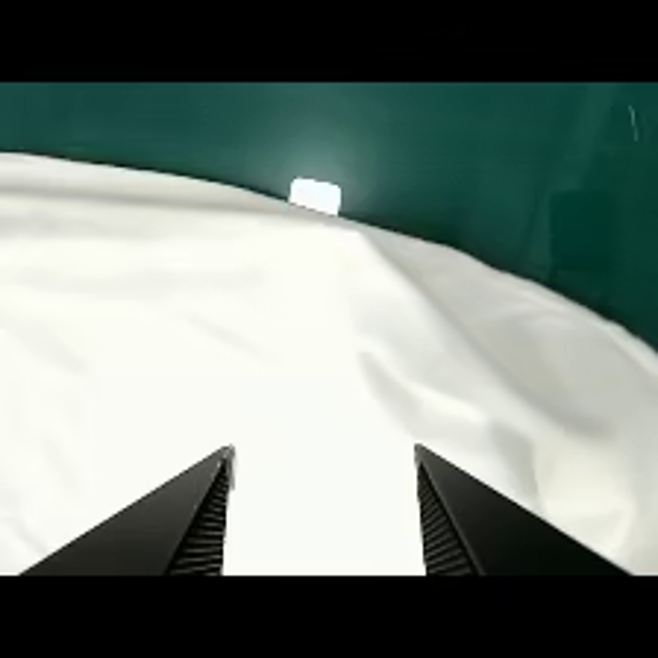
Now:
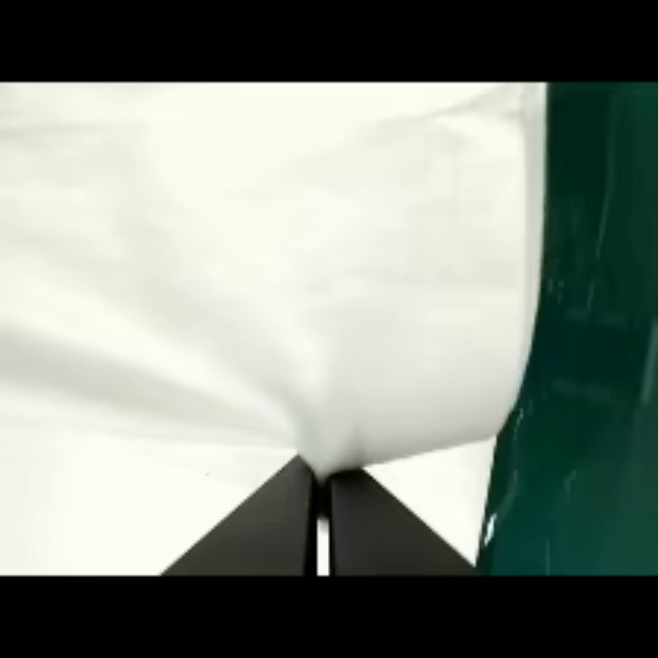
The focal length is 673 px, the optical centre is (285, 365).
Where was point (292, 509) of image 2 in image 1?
on the gripper
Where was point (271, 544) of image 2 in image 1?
on the gripper
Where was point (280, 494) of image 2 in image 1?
on the gripper
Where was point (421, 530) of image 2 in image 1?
on the gripper
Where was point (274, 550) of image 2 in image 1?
on the gripper
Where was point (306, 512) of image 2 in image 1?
on the gripper
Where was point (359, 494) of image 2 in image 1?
on the gripper
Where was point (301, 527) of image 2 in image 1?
on the gripper
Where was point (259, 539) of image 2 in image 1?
on the gripper
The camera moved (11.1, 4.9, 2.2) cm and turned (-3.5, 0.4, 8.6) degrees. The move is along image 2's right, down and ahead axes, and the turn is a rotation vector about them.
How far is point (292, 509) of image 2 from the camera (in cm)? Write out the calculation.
Same point in image 1: it moves with the camera, so can't triangulate
Depth ≈ 12.8 cm
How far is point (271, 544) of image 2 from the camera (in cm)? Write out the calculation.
Same point in image 1: it moves with the camera, so can't triangulate
Depth ≈ 11.3 cm
